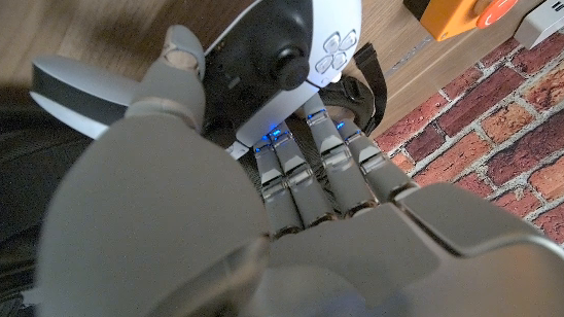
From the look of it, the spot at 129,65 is 0.190 m from the camera.
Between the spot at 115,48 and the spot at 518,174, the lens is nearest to the spot at 115,48.
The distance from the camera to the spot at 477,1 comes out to 0.215 m.
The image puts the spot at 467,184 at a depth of 0.521 m.
